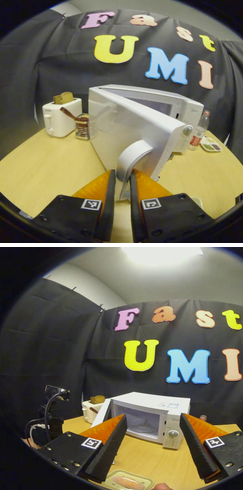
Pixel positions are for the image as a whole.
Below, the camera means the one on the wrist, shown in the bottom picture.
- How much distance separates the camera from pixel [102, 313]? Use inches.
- About 58.3 in.
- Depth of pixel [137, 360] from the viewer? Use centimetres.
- About 98.6 cm from the camera.
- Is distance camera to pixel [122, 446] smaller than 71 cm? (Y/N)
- Y.
